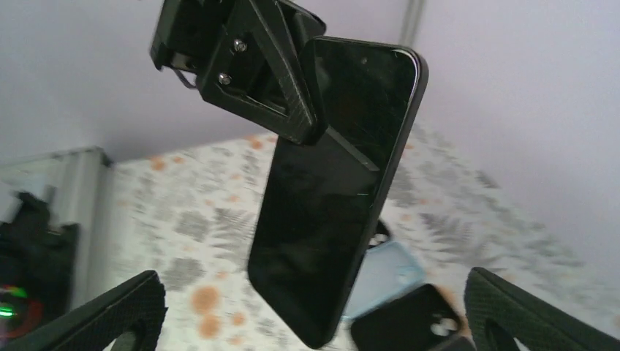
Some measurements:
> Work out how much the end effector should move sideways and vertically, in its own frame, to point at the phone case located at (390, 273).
112 millimeters to the right, 267 millimeters down.
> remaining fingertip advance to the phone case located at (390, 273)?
303 millimeters.
